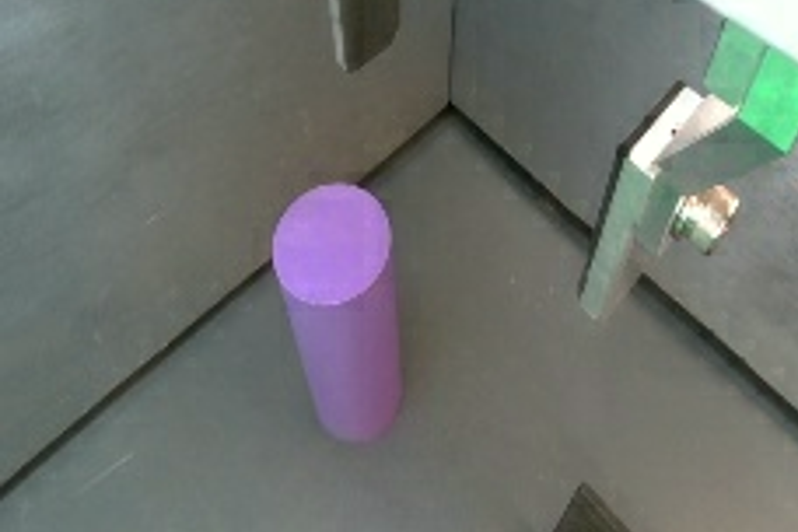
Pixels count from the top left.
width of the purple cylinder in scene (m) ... 0.044
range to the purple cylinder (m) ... 0.230
